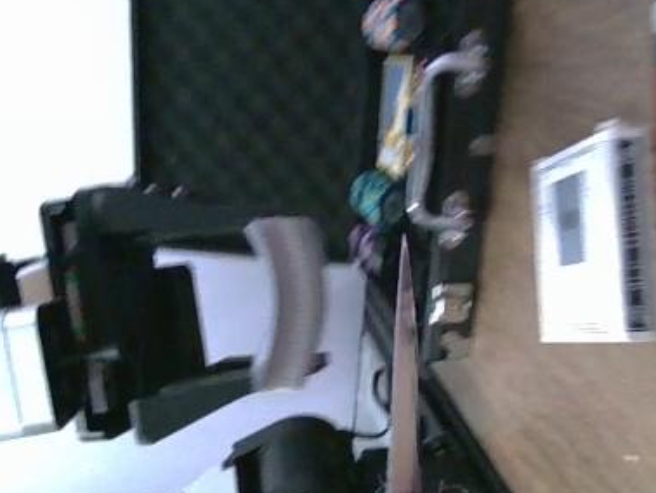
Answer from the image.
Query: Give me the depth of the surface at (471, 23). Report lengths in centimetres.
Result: 39 cm
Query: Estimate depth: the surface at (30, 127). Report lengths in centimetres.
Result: 65 cm
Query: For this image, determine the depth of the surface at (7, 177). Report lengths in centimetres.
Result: 66 cm
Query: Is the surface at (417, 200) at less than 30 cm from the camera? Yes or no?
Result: no
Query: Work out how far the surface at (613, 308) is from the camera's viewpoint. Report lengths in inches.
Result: 10 in
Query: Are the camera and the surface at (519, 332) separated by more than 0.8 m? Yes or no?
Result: no
